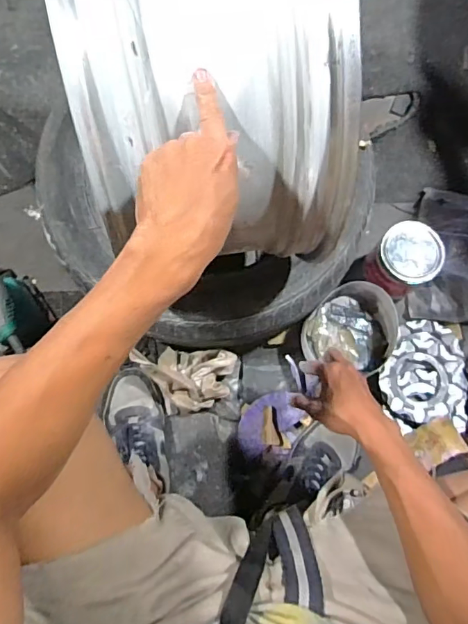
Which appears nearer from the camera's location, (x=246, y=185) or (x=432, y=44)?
(x=246, y=185)

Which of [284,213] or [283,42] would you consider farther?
[284,213]

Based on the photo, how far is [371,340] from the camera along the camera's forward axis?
0.822 meters

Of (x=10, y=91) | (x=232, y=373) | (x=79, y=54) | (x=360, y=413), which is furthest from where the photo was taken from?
(x=10, y=91)

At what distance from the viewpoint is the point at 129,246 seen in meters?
0.339

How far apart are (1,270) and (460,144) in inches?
36.54

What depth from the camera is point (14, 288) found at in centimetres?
81.2

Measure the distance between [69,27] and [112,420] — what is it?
59.0 cm

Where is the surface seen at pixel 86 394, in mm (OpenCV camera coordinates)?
(-103, 58, 329)

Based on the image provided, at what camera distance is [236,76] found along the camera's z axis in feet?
1.328

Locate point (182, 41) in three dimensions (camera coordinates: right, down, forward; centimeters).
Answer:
(-4.3, -22.9, 39.8)

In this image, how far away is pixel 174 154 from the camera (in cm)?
35.4

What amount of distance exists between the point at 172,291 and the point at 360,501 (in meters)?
0.405

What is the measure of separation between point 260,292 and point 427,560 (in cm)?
40.2

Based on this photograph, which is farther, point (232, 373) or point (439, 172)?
point (439, 172)

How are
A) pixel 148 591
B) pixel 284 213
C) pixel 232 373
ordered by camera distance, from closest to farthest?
pixel 148 591
pixel 284 213
pixel 232 373

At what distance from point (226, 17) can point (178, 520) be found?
50.2 centimetres

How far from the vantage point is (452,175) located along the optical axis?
95.0cm

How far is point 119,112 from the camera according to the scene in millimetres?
391

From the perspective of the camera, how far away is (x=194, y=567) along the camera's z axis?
1.562 ft

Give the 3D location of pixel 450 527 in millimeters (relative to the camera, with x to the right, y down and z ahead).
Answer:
(213, 211, 461)

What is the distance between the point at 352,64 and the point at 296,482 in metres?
0.580

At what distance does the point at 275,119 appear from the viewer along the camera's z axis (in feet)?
1.399
